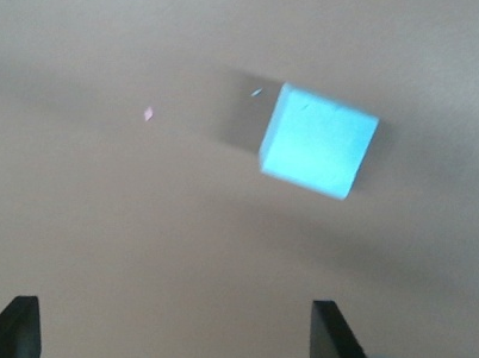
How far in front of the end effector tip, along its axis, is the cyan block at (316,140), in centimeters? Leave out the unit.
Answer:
15.3
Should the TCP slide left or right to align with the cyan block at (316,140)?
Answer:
right
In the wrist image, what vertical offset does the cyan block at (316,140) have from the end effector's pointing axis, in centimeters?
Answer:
5.5 up
